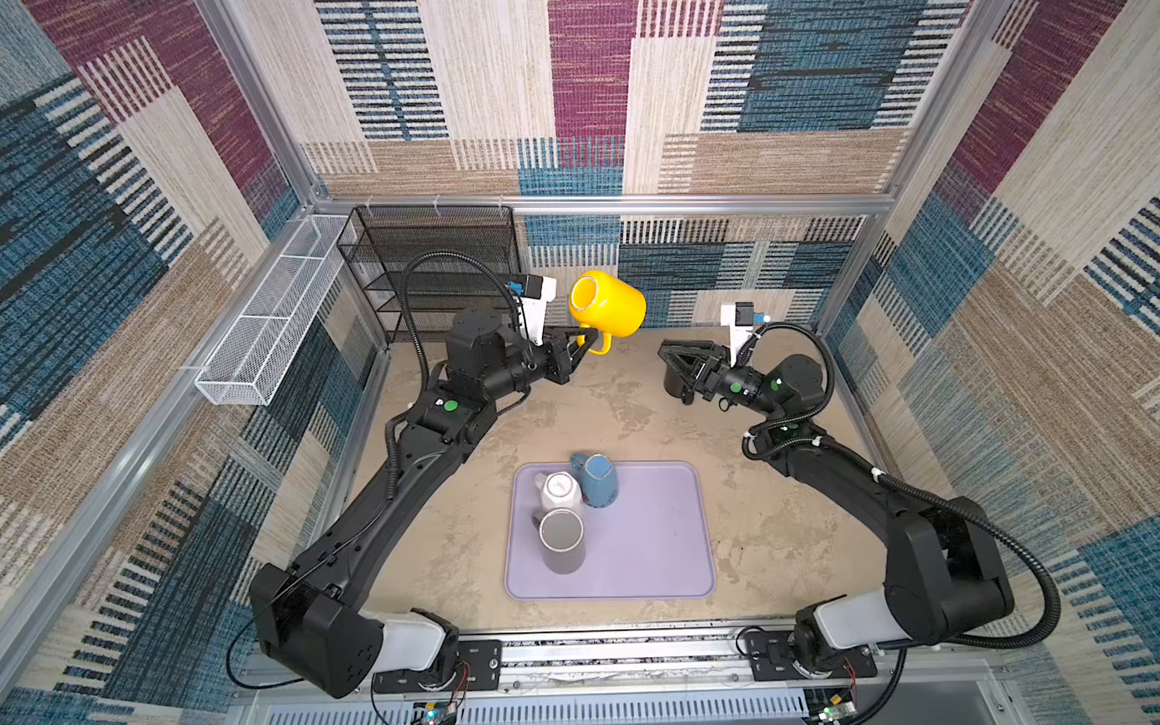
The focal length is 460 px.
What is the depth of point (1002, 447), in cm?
73.3
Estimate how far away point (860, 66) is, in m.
0.788
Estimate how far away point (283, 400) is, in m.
0.868
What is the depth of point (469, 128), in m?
0.855
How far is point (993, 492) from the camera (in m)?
0.752
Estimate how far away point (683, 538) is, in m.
0.880
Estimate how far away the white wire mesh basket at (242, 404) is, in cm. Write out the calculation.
True size: about 7.5 cm
Edges: (216, 404), (269, 405)
Apparent size = sqrt((269 - 216)^2 + (405 - 404)^2) = 53 px
Depth = focal length * true size / apparent size = 460 * 7.5 / 53 = 65.1 cm
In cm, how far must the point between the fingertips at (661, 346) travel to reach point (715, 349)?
8.1
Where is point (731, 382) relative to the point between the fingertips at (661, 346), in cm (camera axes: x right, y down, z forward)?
9.7, 5.6, -3.9
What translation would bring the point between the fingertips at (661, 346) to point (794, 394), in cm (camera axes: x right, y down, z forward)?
15.7, 7.0, -11.3
